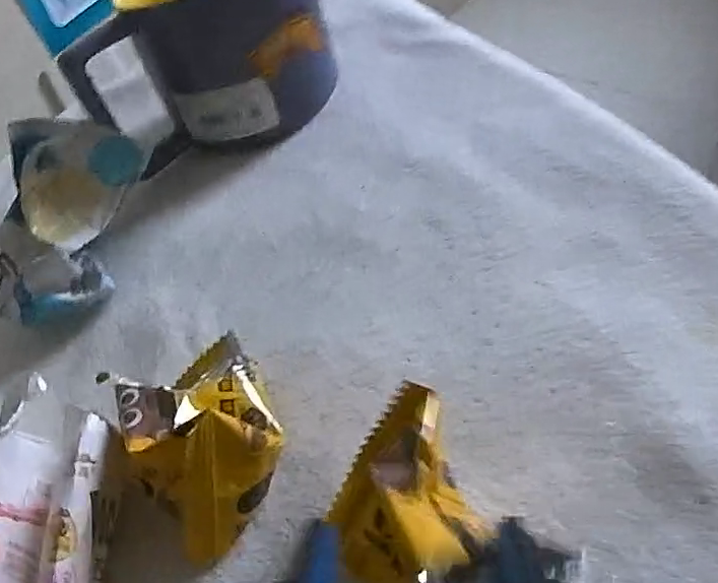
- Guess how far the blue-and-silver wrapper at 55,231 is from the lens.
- Seen from the camera, the blue-and-silver wrapper at 55,231 lies at a depth of 22.0 centimeters.
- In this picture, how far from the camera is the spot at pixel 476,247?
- From where the picture was taken, the spot at pixel 476,247 is about 20.7 centimeters away.
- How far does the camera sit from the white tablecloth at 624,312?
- The z-distance from the camera to the white tablecloth at 624,312 is 17.9 centimeters.
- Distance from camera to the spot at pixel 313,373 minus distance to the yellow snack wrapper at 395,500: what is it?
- The depth gap between the yellow snack wrapper at 395,500 and the farther spot at pixel 313,373 is 6.4 centimeters.
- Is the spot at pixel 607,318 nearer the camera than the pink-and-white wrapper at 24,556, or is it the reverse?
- The spot at pixel 607,318 and the pink-and-white wrapper at 24,556 differ in depth, and the closer of them is the pink-and-white wrapper at 24,556.
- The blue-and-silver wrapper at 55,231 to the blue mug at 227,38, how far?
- The vector from the blue-and-silver wrapper at 55,231 to the blue mug at 227,38 has a length of 9.9 centimeters.
